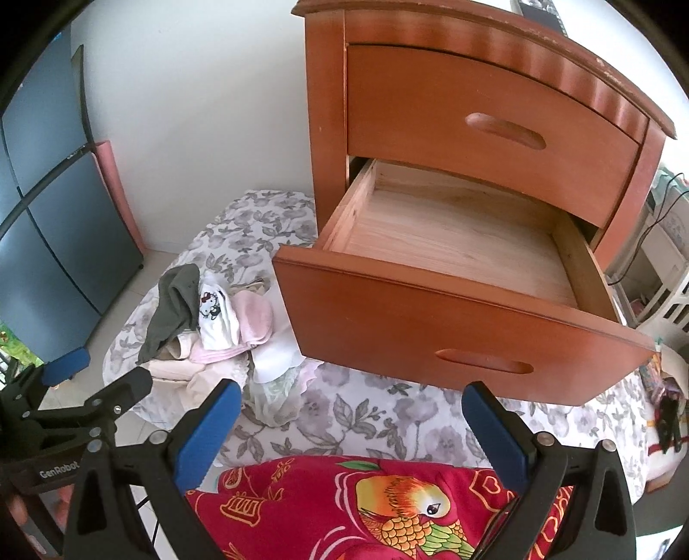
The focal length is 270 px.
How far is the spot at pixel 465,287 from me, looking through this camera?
roughly 164 millimeters
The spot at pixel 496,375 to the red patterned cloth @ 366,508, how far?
roughly 174 millimeters
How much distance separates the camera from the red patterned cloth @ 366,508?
roughly 129 millimeters
